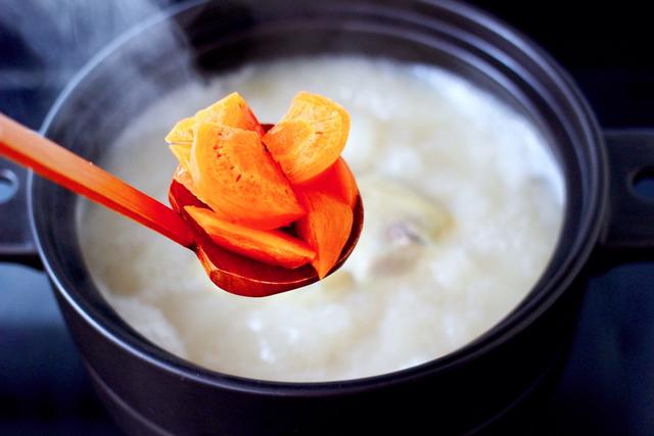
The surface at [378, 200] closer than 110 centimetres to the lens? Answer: Yep.
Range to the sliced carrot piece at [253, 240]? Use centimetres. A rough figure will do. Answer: 38 centimetres.
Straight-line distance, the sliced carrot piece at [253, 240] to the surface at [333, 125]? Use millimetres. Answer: 44 millimetres.
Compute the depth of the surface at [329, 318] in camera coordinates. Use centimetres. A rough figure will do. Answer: 46 centimetres.
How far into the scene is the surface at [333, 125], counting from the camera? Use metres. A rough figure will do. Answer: 0.39 metres.
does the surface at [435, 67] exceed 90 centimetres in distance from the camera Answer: Nope.
